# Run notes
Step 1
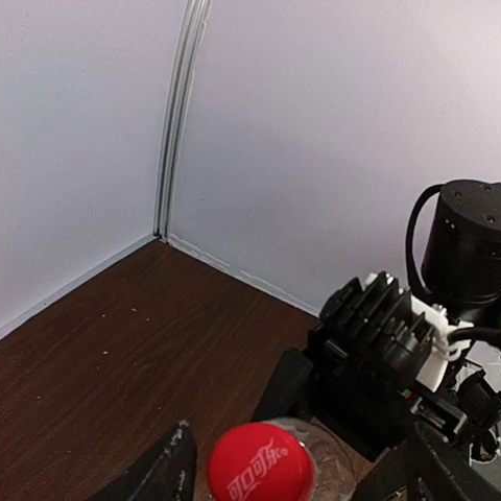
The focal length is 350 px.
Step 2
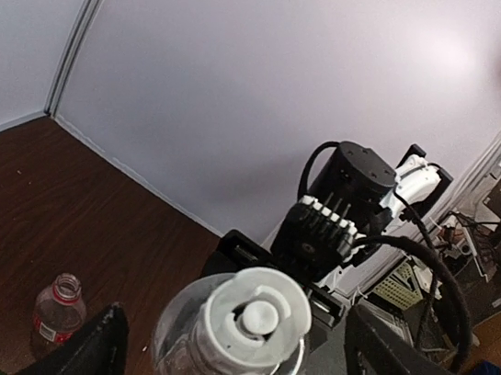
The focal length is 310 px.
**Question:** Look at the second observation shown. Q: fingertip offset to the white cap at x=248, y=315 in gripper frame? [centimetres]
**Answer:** 0.3 cm right, 1.4 cm up, 0.7 cm back

